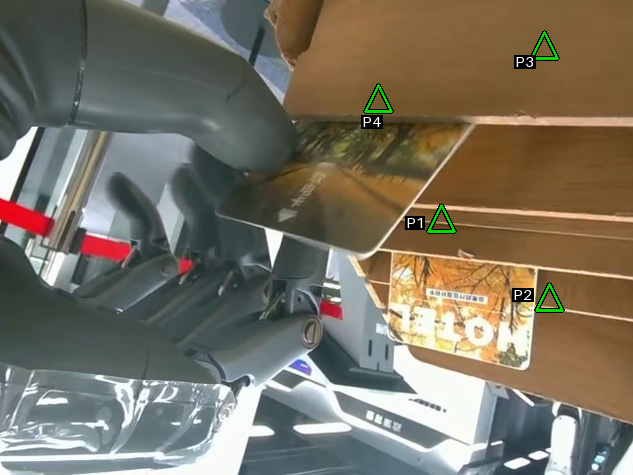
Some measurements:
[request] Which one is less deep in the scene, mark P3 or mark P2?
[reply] Mark P3 sits closer.
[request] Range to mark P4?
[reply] That's 4.1 inches.
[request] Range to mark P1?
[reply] Roughly 5.6 inches from the viewpoint.
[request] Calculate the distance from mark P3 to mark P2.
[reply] It's about 3.2 inches.
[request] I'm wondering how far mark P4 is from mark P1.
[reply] Approximately 2.1 inches.
